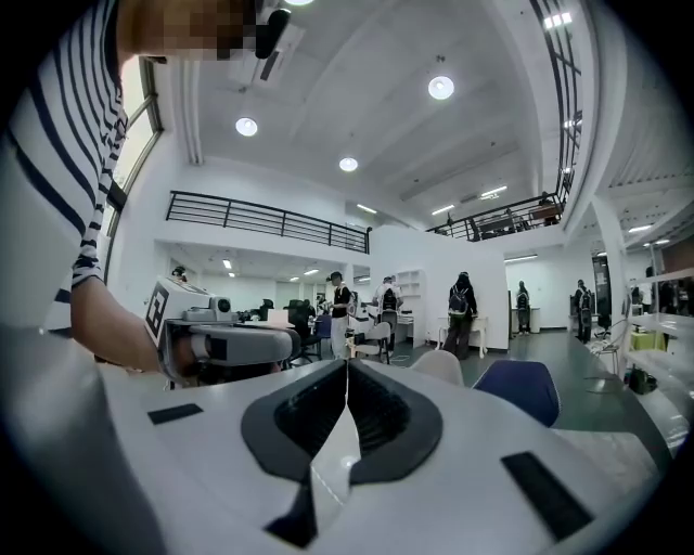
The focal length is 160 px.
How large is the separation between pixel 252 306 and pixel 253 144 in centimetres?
634.8

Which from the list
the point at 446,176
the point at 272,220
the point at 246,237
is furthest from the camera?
the point at 446,176

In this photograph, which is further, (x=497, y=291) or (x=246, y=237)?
(x=246, y=237)

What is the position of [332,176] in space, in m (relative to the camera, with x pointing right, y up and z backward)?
(-0.596, 3.796, -5.447)

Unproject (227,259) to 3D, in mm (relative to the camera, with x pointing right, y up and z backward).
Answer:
(-3573, 566, -4162)

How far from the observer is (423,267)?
4010 mm

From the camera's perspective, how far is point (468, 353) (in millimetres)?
2652

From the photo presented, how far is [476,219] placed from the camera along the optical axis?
436.6 centimetres

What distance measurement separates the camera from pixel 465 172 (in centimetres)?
492.6

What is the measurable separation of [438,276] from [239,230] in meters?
5.041

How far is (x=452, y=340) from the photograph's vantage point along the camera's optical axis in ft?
9.140

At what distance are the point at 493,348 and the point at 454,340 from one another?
0.871 metres

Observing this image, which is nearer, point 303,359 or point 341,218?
point 303,359

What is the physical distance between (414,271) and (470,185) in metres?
5.359

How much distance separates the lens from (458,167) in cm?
488.5

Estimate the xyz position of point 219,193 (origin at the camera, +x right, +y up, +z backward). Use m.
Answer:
(-3.453, 2.290, -3.418)

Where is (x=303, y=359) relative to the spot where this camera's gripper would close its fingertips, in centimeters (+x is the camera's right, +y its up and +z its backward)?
(-83.3, -144.1, -268.7)

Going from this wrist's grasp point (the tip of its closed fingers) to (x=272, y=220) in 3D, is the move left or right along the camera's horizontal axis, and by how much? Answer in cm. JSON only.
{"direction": "left", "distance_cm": 209.7}

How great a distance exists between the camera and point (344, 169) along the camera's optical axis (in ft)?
14.444

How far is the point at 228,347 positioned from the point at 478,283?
3960 mm

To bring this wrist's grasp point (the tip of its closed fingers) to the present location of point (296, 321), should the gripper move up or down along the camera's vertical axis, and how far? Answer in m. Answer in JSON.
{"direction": "down", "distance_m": 0.730}

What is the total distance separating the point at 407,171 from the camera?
5611 millimetres

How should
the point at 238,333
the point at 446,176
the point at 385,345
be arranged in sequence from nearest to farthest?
the point at 238,333, the point at 385,345, the point at 446,176

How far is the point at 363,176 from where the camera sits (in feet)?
19.774

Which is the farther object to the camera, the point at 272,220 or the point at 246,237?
the point at 272,220

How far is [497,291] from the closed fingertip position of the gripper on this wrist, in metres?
3.873

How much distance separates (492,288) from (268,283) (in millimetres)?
8118
